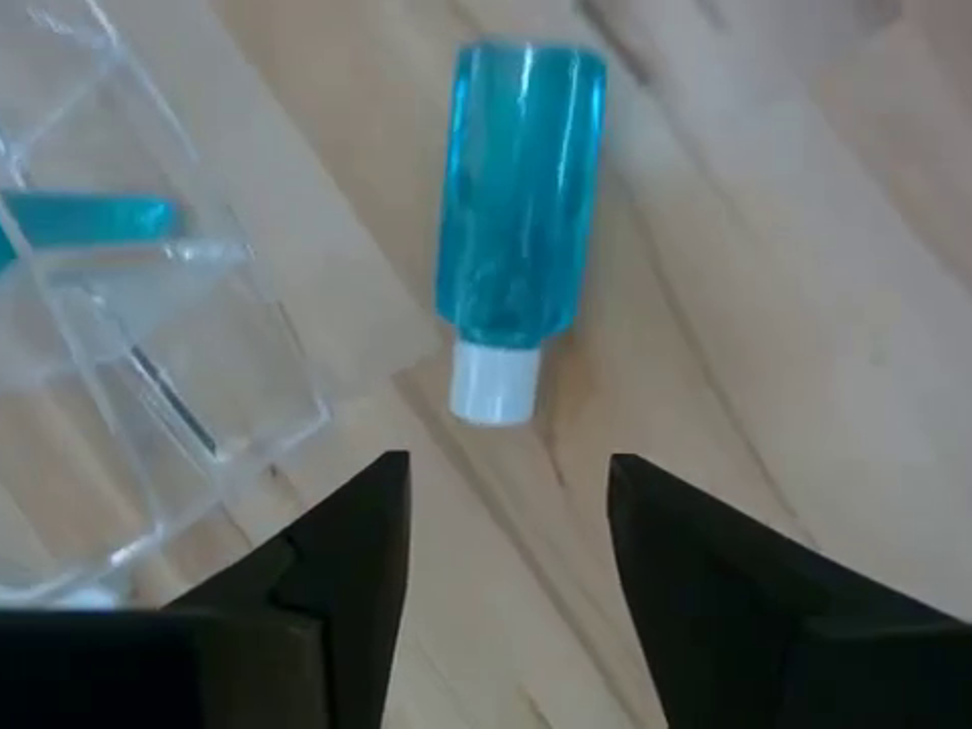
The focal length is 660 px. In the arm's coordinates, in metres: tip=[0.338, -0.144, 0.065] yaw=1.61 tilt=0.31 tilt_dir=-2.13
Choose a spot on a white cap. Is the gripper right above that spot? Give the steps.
White cap: pixel (495, 373)
Going straight down, the gripper lands at: (557, 385)
Error right in the picture: about -0.014 m
Error up in the picture: about 0.007 m
Picture right, in the arm's axes = (cos(yaw), sin(yaw)) = (cos(1.61), sin(1.61)) = (-0.039, 0.999)
Picture up, in the arm's axes = (-sin(yaw), cos(yaw)) = (-0.999, -0.039)
Move = error right * picture right + error up * picture up = -0.014 * (-0.039, 0.999) + 0.007 * (-0.999, -0.039) = (-0.006, -0.014) m
Goal = tip + move = (0.338, -0.144) + (-0.006, -0.014) = (0.332, -0.158) m
Distance to move = sqrt((-0.006)^2 + (-0.014)^2) = 0.015 m
Lined up (within 0.02 m)? 0.015 < 0.02, so yes
